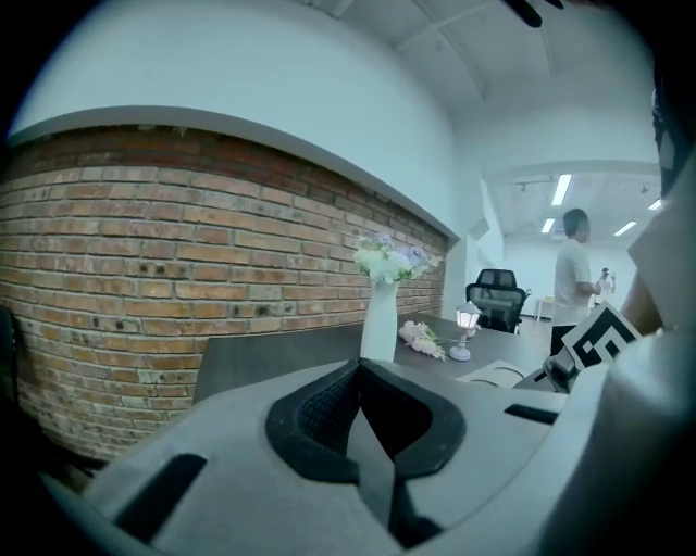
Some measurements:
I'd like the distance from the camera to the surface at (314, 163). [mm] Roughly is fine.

I'd estimate 602 mm.

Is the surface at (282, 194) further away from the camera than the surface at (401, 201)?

no

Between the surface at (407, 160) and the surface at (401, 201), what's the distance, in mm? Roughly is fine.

Estimated: 242 mm.

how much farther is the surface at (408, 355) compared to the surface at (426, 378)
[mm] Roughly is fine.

Estimated 404 mm.

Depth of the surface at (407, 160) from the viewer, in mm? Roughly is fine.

Roughly 770 mm.

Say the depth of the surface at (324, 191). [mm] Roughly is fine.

Roughly 645 mm.

